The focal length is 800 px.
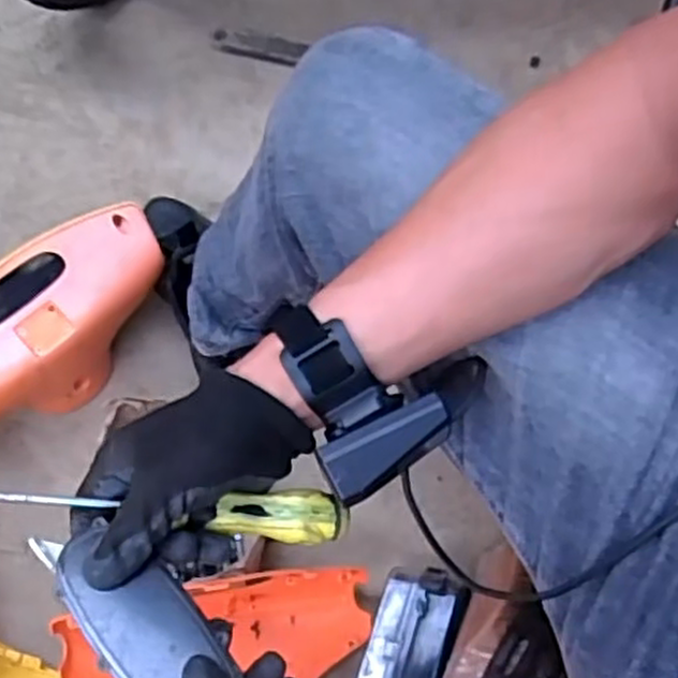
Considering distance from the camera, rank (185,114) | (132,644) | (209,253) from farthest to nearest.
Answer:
(185,114)
(209,253)
(132,644)

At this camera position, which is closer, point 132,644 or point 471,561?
point 132,644

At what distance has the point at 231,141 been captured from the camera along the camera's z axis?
3.597 ft

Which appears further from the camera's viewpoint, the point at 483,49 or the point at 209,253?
the point at 483,49

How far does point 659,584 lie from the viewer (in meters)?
0.394

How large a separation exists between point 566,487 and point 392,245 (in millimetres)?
162

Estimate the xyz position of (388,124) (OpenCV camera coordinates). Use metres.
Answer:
(0.024, -0.111, 0.469)

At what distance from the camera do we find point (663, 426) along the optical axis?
416mm

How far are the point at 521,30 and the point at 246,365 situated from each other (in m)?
0.915

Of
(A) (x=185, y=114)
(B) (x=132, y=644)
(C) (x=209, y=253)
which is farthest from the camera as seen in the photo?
(A) (x=185, y=114)

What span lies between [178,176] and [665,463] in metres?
0.809

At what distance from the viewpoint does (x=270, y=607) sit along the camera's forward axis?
0.785m

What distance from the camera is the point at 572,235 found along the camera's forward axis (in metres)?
0.394

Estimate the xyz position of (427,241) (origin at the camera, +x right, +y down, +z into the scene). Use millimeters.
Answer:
(40, -42, 400)

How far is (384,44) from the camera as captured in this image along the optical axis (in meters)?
0.503

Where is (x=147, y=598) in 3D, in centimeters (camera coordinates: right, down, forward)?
(-9.9, 13.4, 39.3)

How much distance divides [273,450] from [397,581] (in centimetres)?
43.1

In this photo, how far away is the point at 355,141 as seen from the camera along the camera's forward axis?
468 millimetres

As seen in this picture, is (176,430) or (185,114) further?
(185,114)

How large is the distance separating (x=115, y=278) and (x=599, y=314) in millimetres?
524

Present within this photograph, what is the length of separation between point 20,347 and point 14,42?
58.5 cm

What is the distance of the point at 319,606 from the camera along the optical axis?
0.789 meters

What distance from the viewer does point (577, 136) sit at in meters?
0.385
